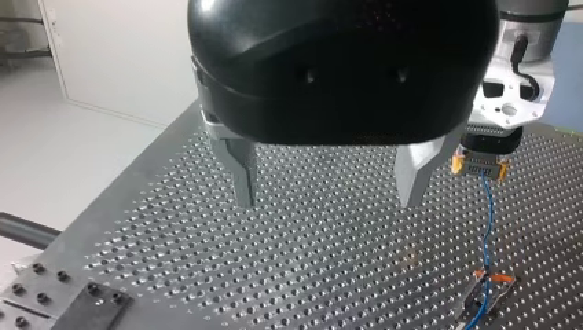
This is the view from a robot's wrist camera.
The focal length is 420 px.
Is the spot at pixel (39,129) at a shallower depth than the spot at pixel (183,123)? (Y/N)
N.
